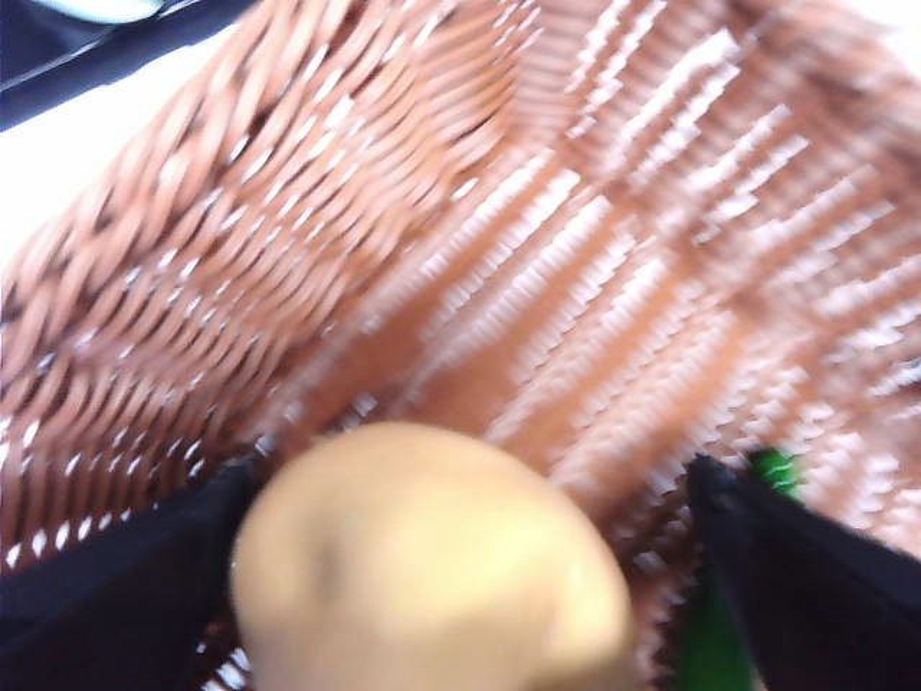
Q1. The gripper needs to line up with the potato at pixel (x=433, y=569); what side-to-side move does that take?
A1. 0.006m to the left.

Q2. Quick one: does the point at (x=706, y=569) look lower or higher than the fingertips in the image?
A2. Lower.

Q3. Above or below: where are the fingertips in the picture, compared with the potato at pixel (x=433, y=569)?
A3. Above.

